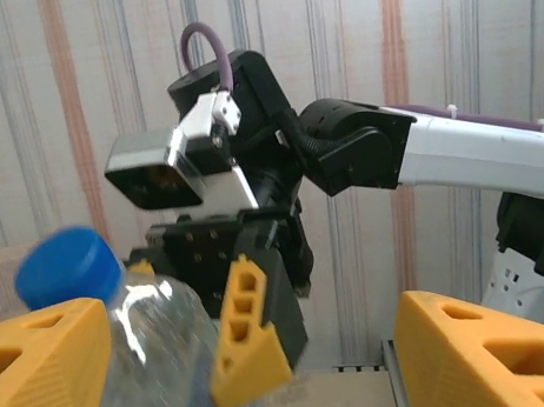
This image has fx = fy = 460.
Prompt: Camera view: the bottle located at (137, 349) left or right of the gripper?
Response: Pretty sure it's left.

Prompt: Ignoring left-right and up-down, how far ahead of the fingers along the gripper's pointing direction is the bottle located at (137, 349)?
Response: 4 cm in the pointing direction.

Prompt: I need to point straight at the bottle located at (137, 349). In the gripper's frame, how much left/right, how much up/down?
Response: The gripper should go 4 cm left and 6 cm down.

